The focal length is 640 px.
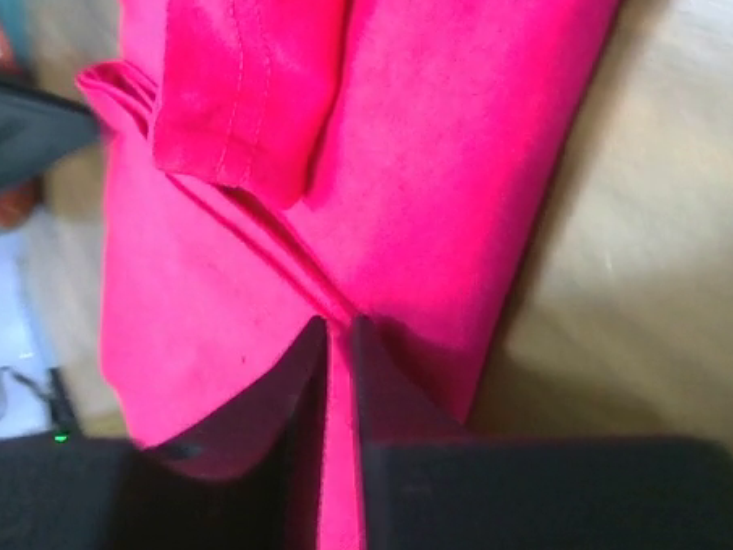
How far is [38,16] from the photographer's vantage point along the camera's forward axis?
0.408m

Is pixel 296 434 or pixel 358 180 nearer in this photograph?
pixel 296 434

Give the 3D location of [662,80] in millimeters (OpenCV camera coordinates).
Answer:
(40, -26, 85)

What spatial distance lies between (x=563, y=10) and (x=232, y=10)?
0.069 m

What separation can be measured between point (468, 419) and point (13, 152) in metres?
0.248

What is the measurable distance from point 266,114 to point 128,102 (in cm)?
12.0

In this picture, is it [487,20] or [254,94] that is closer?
[487,20]

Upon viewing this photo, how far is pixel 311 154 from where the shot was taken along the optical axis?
15.2cm

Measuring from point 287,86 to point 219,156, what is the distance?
2.3cm

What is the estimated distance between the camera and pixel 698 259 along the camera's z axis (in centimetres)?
8.6

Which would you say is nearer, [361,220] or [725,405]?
[725,405]

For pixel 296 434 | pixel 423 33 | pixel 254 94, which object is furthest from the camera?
pixel 254 94

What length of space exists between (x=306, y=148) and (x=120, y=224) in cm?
15.7

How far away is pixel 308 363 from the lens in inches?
4.47

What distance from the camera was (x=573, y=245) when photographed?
0.102m

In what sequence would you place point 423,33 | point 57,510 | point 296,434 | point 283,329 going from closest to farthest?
point 57,510 → point 296,434 → point 423,33 → point 283,329

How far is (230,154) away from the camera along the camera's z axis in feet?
0.477

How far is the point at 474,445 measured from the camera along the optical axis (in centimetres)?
3.4

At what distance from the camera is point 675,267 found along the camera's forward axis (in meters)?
0.088

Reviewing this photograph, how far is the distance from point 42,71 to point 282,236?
1.146 feet

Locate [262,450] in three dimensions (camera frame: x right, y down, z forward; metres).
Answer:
(-0.012, 0.020, 0.075)

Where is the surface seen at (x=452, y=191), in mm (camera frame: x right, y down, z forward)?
(16, -15, 116)

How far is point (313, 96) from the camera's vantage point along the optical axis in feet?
0.454
